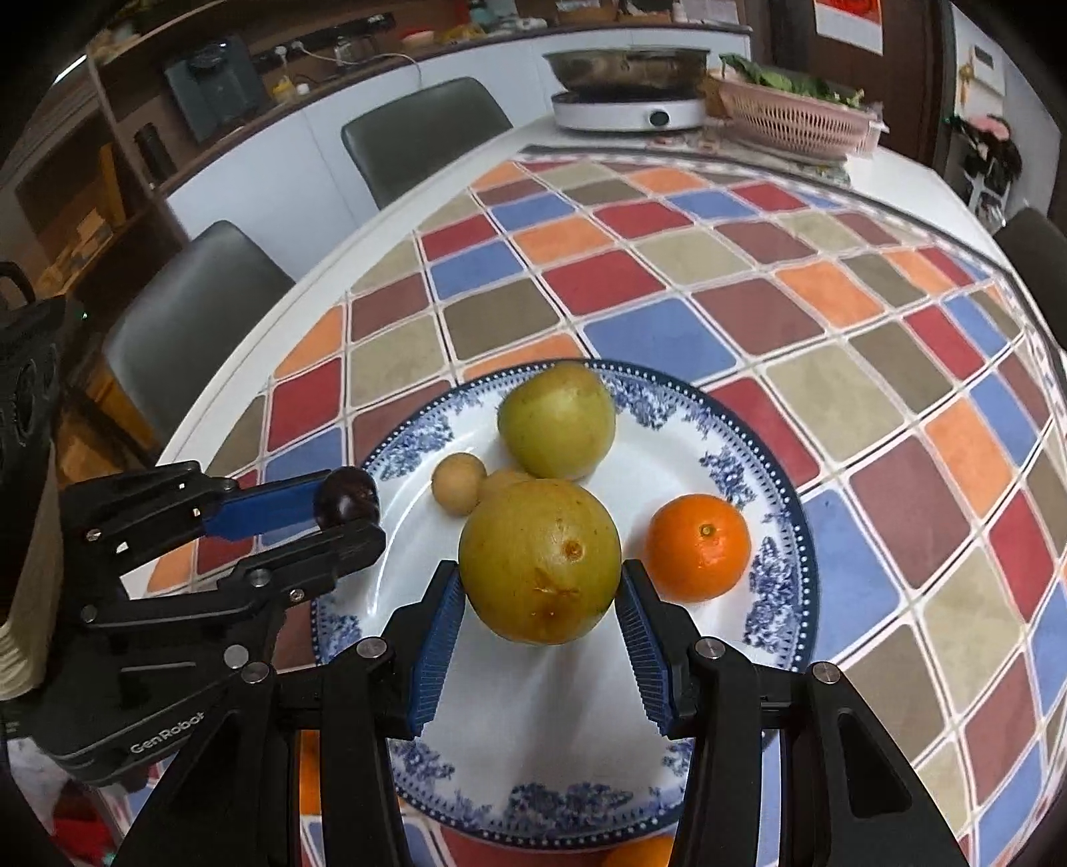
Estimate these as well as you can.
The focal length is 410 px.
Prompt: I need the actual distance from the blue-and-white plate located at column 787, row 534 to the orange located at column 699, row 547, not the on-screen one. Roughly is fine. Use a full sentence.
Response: A string stretched from the blue-and-white plate to the orange would measure 5 cm.

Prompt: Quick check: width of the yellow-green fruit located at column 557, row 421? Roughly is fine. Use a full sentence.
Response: A gripper closing on the yellow-green fruit located at column 557, row 421 needs an opening of about 5 cm.

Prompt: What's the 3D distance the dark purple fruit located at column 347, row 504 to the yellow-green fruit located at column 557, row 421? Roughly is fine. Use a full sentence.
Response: Between the dark purple fruit located at column 347, row 504 and the yellow-green fruit located at column 557, row 421, the distance is 8 cm.

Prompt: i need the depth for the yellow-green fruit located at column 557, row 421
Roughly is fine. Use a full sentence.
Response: Seen from the camera, the yellow-green fruit located at column 557, row 421 lies at a depth of 16 cm.

